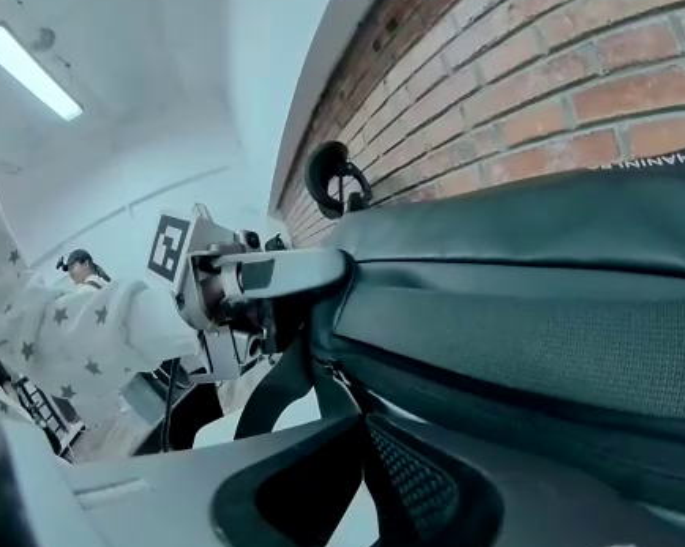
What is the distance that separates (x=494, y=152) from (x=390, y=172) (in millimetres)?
324

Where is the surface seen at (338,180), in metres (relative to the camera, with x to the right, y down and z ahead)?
(-0.014, -0.266, 0.665)

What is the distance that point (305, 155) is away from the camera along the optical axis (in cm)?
119.0

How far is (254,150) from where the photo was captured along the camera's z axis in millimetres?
1650

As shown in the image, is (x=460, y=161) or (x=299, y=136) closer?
(x=460, y=161)

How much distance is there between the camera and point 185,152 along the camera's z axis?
221.2 centimetres

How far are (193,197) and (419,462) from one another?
2933 millimetres

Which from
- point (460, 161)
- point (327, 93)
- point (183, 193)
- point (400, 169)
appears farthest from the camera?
point (183, 193)

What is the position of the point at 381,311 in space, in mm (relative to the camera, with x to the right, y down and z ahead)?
(22, 22, 133)

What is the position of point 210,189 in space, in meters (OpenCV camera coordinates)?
(-1.420, -0.912, 2.397)

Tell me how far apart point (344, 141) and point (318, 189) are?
413 mm

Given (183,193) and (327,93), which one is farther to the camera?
(183,193)

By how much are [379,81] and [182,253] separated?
62.0 cm

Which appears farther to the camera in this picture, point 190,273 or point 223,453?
point 190,273

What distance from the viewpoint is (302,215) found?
1.741m

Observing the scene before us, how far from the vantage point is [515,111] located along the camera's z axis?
275 millimetres

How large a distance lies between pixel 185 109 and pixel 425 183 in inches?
115.83

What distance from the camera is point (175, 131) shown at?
6.975ft

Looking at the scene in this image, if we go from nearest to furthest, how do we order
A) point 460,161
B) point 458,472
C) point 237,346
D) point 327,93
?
point 458,472, point 237,346, point 460,161, point 327,93

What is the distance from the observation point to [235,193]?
2.489m

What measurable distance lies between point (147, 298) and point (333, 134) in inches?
34.01

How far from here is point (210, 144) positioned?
2.309m

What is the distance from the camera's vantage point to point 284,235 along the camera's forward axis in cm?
259.3
